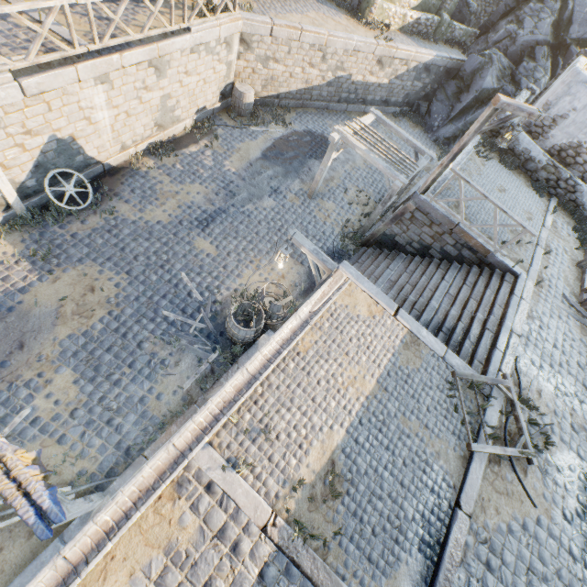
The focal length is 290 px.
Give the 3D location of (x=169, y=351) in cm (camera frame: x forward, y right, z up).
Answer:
(797, -337, -158)

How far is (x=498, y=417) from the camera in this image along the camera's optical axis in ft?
20.2

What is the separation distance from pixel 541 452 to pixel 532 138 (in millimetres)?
12861

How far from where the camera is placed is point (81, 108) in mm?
8312

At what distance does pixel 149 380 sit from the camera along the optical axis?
749 centimetres

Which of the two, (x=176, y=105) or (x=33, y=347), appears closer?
(x=33, y=347)

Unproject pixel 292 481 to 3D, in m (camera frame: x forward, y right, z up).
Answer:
(4.48, -0.02, -2.87)

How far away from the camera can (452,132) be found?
18438 millimetres

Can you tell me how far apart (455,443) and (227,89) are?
16.0 m

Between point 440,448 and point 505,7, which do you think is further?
point 505,7

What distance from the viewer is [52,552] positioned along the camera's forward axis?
5.32 metres

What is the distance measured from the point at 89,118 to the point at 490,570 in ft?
45.5

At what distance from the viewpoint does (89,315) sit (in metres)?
7.80

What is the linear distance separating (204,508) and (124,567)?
1.01 m

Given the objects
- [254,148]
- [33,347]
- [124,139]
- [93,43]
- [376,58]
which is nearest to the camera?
[33,347]

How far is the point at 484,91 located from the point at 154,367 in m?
22.6

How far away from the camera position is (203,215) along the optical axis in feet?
34.6

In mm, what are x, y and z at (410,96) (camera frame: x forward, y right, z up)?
(19031, 7583, 12757)

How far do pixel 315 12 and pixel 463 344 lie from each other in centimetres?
1737

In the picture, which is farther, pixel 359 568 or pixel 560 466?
pixel 560 466

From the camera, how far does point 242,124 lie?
13828 millimetres

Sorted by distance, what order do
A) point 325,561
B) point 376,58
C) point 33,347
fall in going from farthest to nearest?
1. point 376,58
2. point 33,347
3. point 325,561

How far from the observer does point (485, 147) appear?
1291cm
